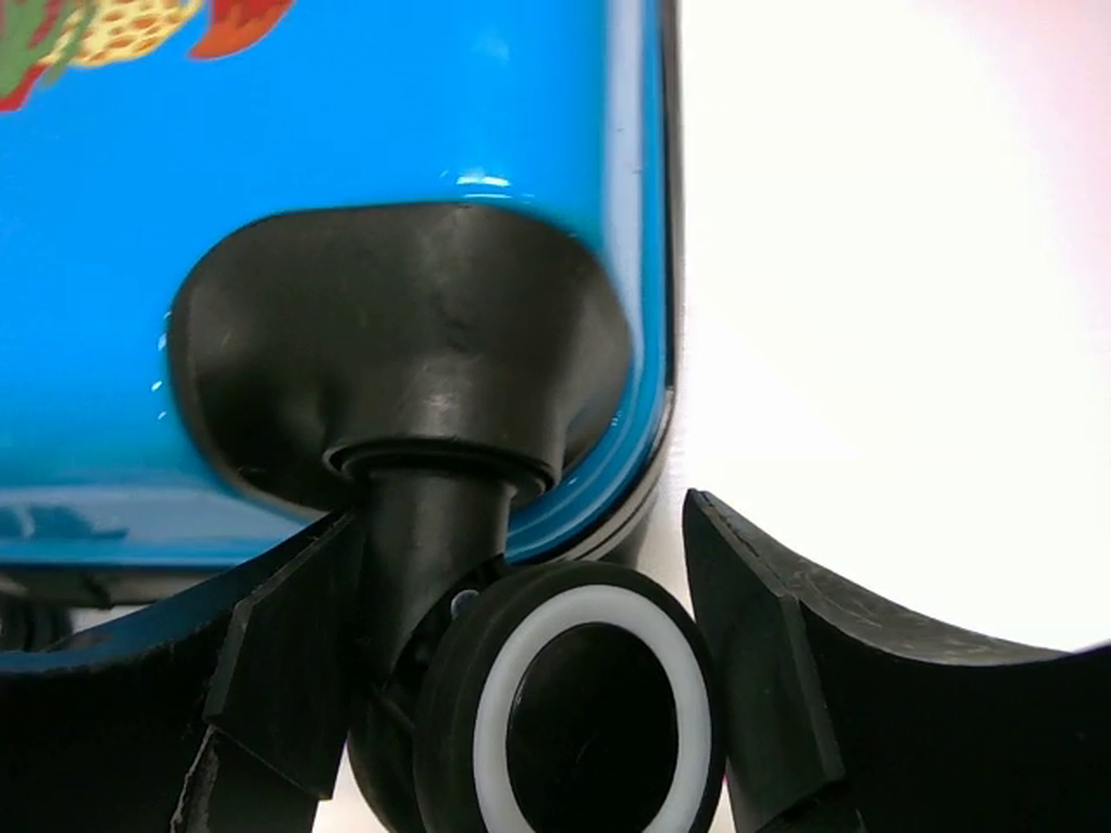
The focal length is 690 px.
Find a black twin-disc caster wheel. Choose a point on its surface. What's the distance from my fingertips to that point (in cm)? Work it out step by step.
Where the fingertips would meet: at (534, 510), depth ~ 14.9 cm
Black twin-disc caster wheel: at (565, 712), depth ~ 9.6 cm
Ahead = object depth - fingertip depth = 9.6 - 14.9 = -5.3 cm
Right of the fingertips ~ 0.6 cm
Down from the fingertips ~ 2.1 cm
Distance = sqrt(ahead**2 + right**2 + down**2) = sqrt((-5.3)**2 + 0.6**2 + 2.1**2) = 5.7 cm
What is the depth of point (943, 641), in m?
0.069
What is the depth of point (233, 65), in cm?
13.5
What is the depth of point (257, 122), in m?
0.130
